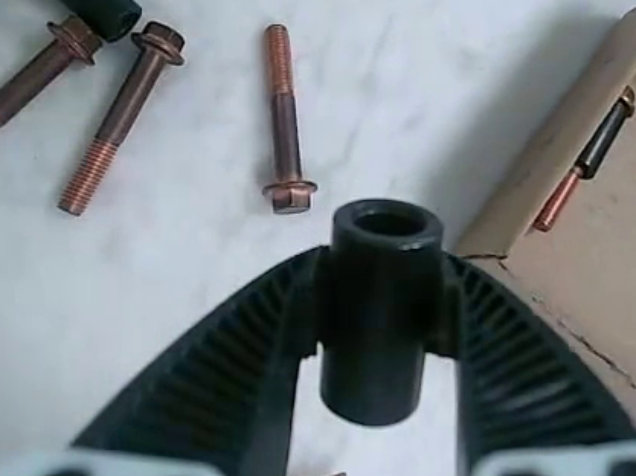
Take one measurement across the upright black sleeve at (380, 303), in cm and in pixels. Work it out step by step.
Real span ≈ 4.1 cm
Edges: (365, 424), (393, 200)
Apparent span = √((393 - 365)² + (424 - 200)²) = 226 px
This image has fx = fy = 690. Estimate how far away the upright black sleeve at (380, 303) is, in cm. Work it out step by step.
Depth = focal length × real span / apparent span = 690 × 4.1 / 226 = 12.5 cm
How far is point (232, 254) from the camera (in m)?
0.260
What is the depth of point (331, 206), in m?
0.275
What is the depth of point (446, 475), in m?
0.268
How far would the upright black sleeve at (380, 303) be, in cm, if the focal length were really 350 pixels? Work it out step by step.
Depth = focal length × real span / apparent span = 350 × 4.1 / 226 = 6.3 cm
